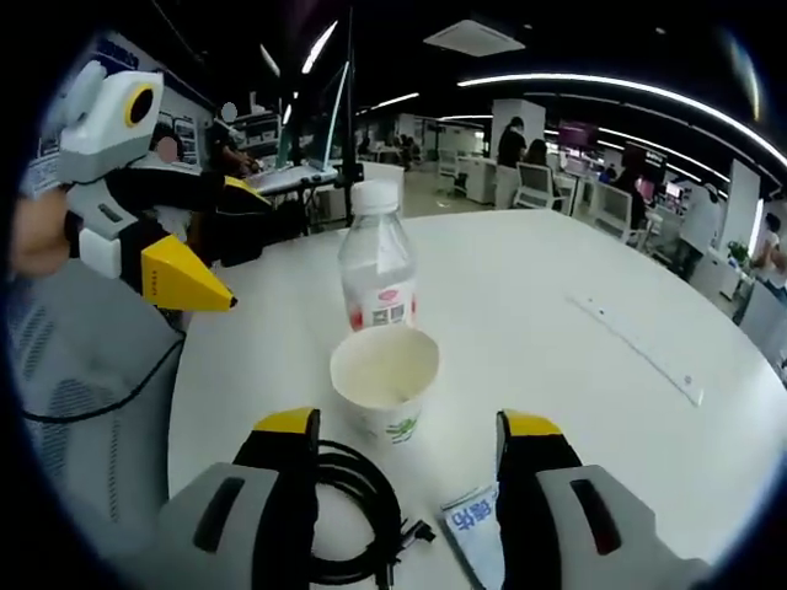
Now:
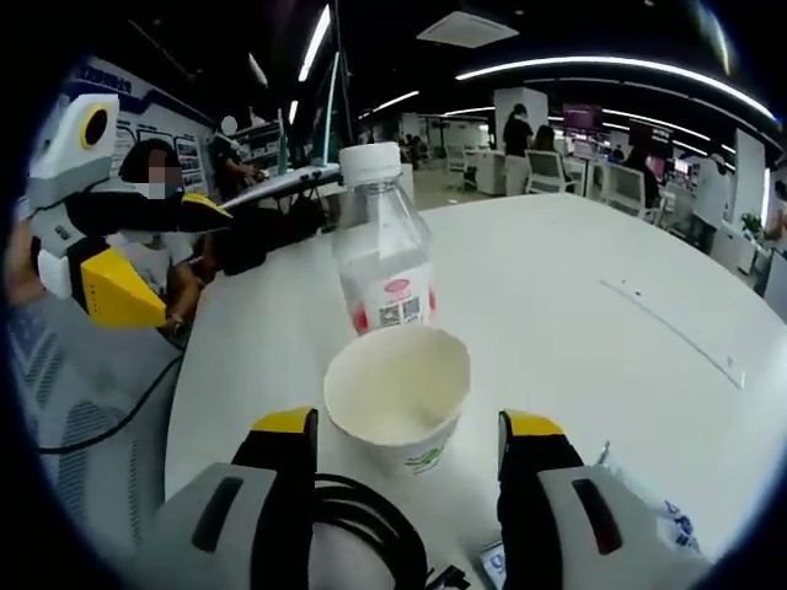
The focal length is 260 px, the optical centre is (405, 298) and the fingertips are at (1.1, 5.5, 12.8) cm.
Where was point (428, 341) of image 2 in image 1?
[409, 339]
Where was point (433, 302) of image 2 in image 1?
[414, 308]
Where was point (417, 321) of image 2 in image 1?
[401, 323]
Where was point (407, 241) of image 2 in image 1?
[399, 261]
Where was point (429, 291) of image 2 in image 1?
[412, 299]
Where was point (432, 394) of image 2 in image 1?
[409, 379]
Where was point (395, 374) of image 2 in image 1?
[382, 361]
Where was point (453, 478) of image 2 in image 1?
[423, 449]
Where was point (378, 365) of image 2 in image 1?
[369, 354]
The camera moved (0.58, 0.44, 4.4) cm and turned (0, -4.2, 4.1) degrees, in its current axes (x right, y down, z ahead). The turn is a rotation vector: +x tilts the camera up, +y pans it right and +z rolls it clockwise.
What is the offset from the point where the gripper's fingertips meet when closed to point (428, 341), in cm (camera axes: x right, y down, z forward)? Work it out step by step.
Match in image 1: (409, 339)
Lens distortion: small
Corrected for the turn = (409, 339) rotated by (0, 4.2, -4.1) degrees = (431, 338)
Disparity in x = 431 − 428 = 3 px, too small to triangulate
Estimated depth ≈ 13.7 cm
Right of the camera = (x − centre x) × depth / focal length = (428 − 405) × 13.7 / 260 = 1.2 cm
Down from the camera = (y − centre y) × depth / focal length = (341 − 298) × 13.7 / 260 = 2.3 cm
Offset = (right, down, depth) − fingertips = (1.2, 2.3, 13.7) − (1.1, 5.5, 12.8) = (0.1, -3.2, 0.9) cm
Between the fingers? no
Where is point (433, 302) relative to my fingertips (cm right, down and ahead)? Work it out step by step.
Match in image 1: (414, 308)
Lens distortion: small
Corrected for the turn = (414, 308) rotated by (0, 4.2, -4.1) degrees = (434, 307)
Disparity in y = 307 − 302 = 5 px, too small to triangulate
Estimated depth ≈ 16.1 cm
Right of the camera = (x − centre x) × depth / focal length = (433 − 405) × 16.1 / 260 = 1.7 cm
Down from the camera = (y − centre y) × depth / focal length = (302 − 298) × 16.1 / 260 = 0.2 cm
Offset = (right, down, depth) − fingertips = (1.7, 0.2, 16.1) − (1.1, 5.5, 12.8) = (0.6, -5.3, 3.3) cm
Between the fingers? no
